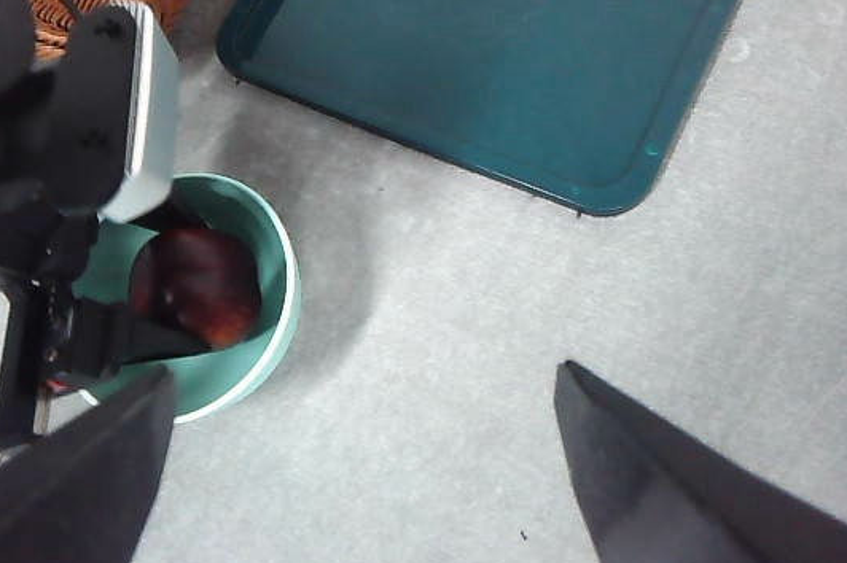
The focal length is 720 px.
1. What's the z-distance of the apple located at (195, 283) from the camera? (Unit: cm) No need to be exact.
32 cm
2. How wide is the apple located at (195, 283), for grasping purposes? (Unit: cm) No need to be exact.
6 cm
3. What is the distance between the camera and the teal bowl? (Unit: cm) No need to be exact.
35 cm
